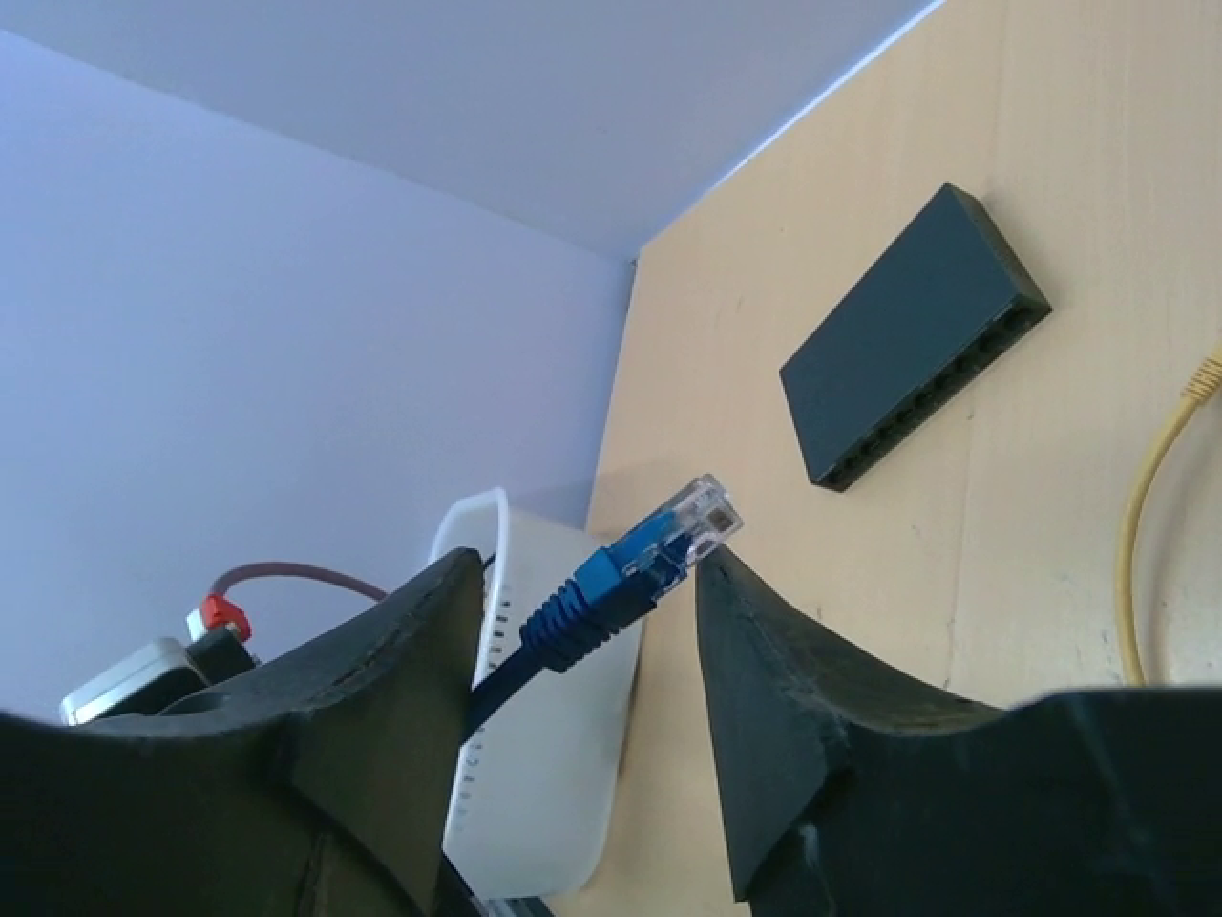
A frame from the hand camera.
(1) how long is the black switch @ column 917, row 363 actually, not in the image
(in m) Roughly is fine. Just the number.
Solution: 0.16
